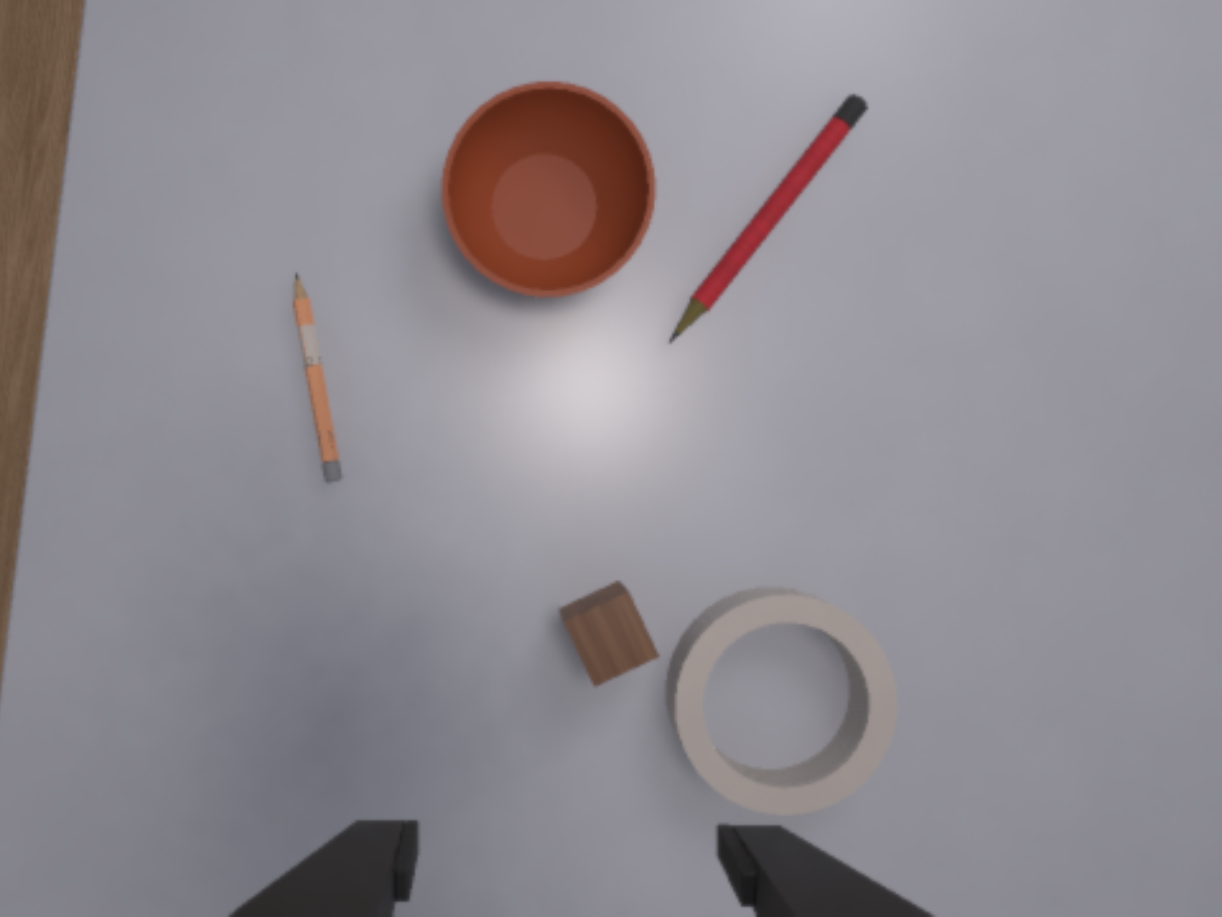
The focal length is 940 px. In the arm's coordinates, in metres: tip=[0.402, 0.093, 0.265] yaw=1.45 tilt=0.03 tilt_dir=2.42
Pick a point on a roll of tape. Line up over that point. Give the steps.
Roll of tape: at (846, 745)
Where the gripper would land: (513, 563)
Offset right in the image ≈ 0.155 m
Offset up in the image ≈ -0.083 m
Image right, in the arm's axes = (cos(yaw), sin(yaw)) = (cos(1.45), sin(1.45)) = (0.121, 0.993)
Image up, in the arm's axes = (-sin(yaw), cos(yaw)) = (-0.993, 0.121)
Move = offset right × image right + offset up × image up = 0.155 × (0.121, 0.993) + (-0.083) × (-0.993, 0.121) = (0.101, 0.144) m
Goal = tip + move = (0.402, 0.093) + (0.101, 0.144) = (0.503, 0.237) m
Distance to move = √(0.101² + 0.144²) = 0.176 m
Lined up to begin with (within 0.02 m)? 0.176 ≥ 0.02, so no
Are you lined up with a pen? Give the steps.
Pen: at (772, 210)
Where the gripper would land: (513, 563)
Offset right in the image ≈ 0.120 m
Offset up in the image ≈ 0.167 m
Image right, in the arm's axes = (cos(yaw), sin(yaw)) = (cos(1.45), sin(1.45)) = (0.121, 0.993)
Image up, in the arm's axes = (-sin(yaw), cos(yaw)) = (-0.993, 0.121)
Move = offset right × image right + offset up × image up = 0.120 × (0.121, 0.993) + 0.167 × (-0.993, 0.121) = (-0.151, 0.139) m
Goal = tip + move = (0.402, 0.093) + (-0.151, 0.139) = (0.251, 0.232) m
Distance to move = √((-0.151)² + 0.139²) = 0.205 m
Lined up (within 0.02 m)? 0.205 ≥ 0.02, so no
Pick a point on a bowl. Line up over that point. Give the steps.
Bowl: at (548, 189)
Where the gripper would land: (513, 563)
Offset right in the image ≈ 0.016 m
Offset up in the image ≈ 0.177 m
Image right, in the arm's axes = (cos(yaw), sin(yaw)) = (cos(1.45), sin(1.45)) = (0.121, 0.993)
Image up, in the arm's axes = (-sin(yaw), cos(yaw)) = (-0.993, 0.121)
Move = offset right × image right + offset up × image up = 0.016 × (0.121, 0.993) + 0.177 × (-0.993, 0.121) = (-0.174, 0.037) m
Goal = tip + move = (0.402, 0.093) + (-0.174, 0.037) = (0.228, 0.130) m
Distance to move = √((-0.174)² + 0.037²) = 0.178 m
Lined up to begin with (within 0.02 m)? 0.178 ≥ 0.02, so no
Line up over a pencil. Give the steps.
Pencil: at (316, 383)
Where the gripper would land: (513, 563)
Offset right in the image ≈ -0.093 m
Offset up in the image ≈ 0.085 m
Image right, in the arm's axes = (cos(yaw), sin(yaw)) = (cos(1.45), sin(1.45)) = (0.121, 0.993)
Image up, in the arm's axes = (-sin(yaw), cos(yaw)) = (-0.993, 0.121)
Move = offset right × image right + offset up × image up = -0.093 × (0.121, 0.993) + 0.085 × (-0.993, 0.121) = (-0.096, -0.082) m
Goal = tip + move = (0.402, 0.093) + (-0.096, -0.082) = (0.306, 0.011) m
Distance to move = √((-0.096)² + (-0.082)²) = 0.126 m
Lined up to begin with (within 0.02 m)? 0.126 ≥ 0.02, so no
